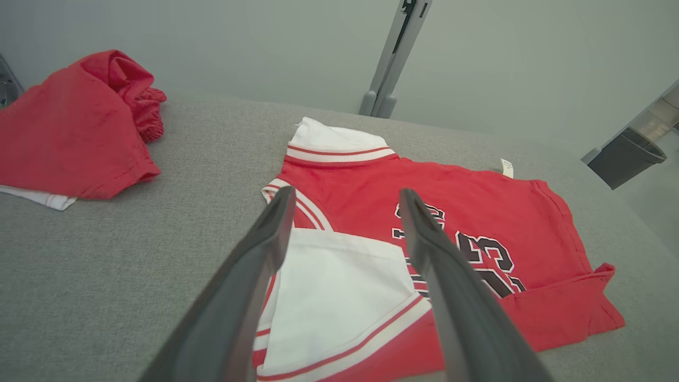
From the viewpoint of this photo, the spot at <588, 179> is 54.2 cm away.
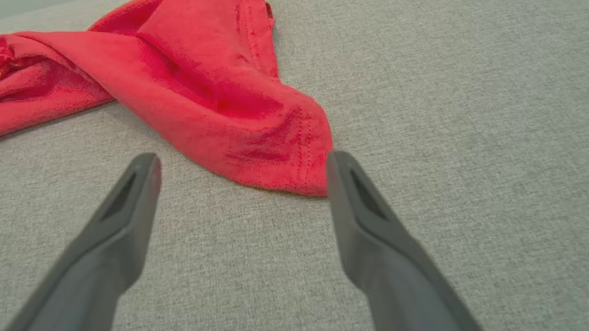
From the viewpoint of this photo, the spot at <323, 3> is 33.9 cm away.
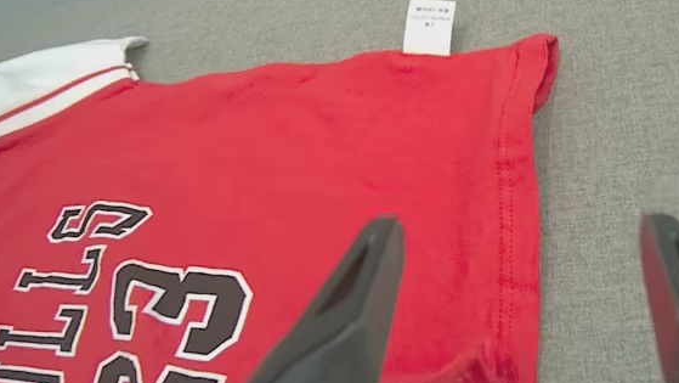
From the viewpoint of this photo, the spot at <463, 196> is 27.6 cm away.
